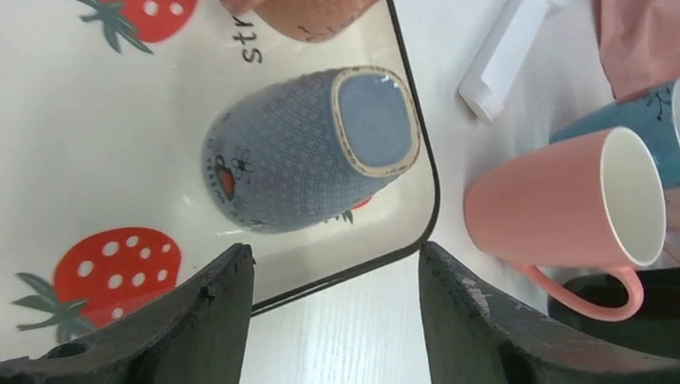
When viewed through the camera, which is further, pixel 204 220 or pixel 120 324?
pixel 204 220

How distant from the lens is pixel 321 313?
26.1cm

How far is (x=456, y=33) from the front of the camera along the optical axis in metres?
0.372

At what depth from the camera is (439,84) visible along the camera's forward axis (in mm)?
350

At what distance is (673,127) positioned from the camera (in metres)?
0.337

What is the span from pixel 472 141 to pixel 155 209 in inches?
9.29

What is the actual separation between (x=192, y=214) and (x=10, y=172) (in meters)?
0.072

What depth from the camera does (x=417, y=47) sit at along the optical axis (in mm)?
343

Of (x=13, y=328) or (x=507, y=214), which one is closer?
(x=13, y=328)

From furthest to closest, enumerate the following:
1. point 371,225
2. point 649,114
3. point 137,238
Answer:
1. point 649,114
2. point 371,225
3. point 137,238

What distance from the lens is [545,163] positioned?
292mm

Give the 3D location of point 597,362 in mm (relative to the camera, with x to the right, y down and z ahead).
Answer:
(33, 22, 62)

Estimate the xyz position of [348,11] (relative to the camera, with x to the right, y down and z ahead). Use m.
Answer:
(0.004, -0.095, 0.258)

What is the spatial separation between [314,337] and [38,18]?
0.192 metres

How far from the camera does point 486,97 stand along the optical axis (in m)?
0.343

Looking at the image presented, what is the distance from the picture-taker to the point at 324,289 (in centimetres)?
24.9

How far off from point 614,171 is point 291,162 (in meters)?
0.228

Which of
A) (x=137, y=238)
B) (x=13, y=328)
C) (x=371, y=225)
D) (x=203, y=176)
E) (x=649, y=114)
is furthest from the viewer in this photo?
(x=649, y=114)

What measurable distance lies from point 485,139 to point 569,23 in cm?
21.1

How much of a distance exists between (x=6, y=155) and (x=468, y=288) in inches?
6.99

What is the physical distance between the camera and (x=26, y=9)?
198 mm

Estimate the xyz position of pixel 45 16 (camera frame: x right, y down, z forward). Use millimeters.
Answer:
(-122, -72, 202)

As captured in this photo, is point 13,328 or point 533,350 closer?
point 533,350
